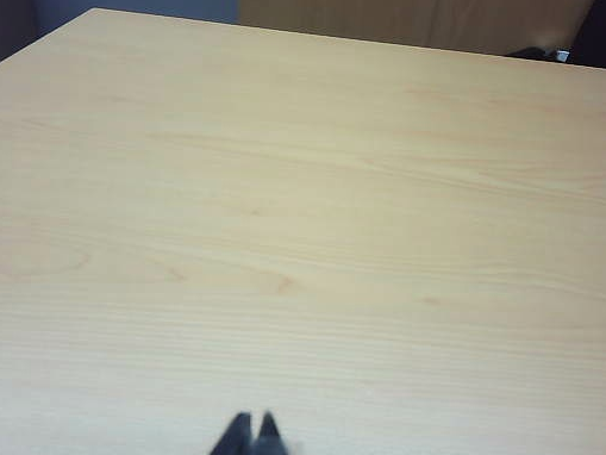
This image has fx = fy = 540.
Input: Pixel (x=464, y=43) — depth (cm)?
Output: 151.9
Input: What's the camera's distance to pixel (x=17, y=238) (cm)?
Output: 36.2
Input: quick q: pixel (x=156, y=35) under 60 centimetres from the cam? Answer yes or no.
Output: no
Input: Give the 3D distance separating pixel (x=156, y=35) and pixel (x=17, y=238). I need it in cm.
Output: 50.7
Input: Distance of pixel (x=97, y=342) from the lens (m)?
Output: 0.295
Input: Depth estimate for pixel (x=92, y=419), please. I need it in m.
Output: 0.256
